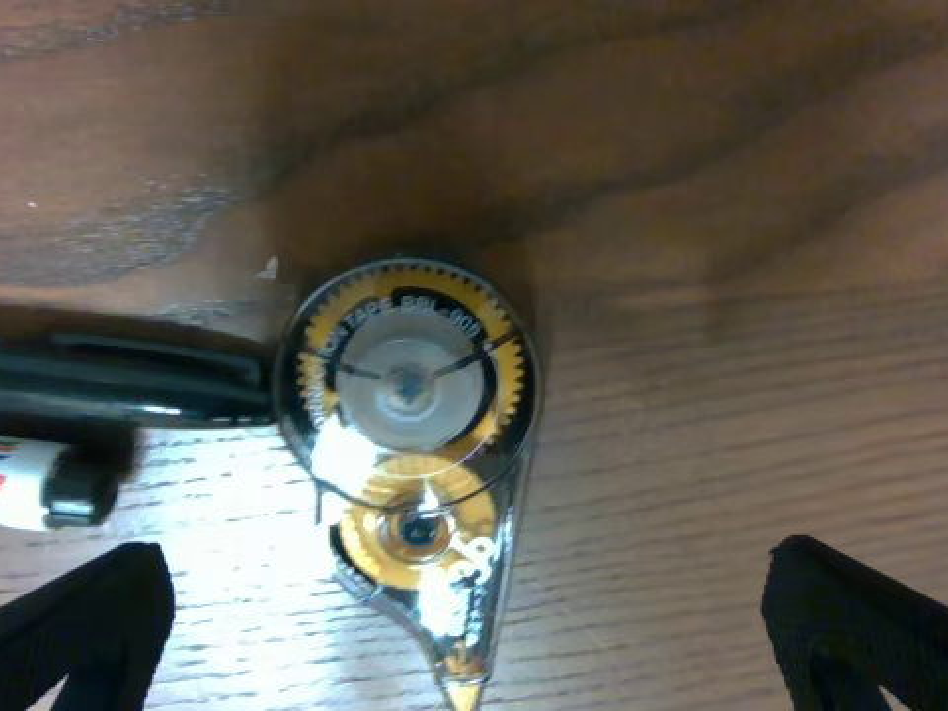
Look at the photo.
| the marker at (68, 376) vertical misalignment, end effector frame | 2.1 cm up |
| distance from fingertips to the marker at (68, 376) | 7.7 cm |
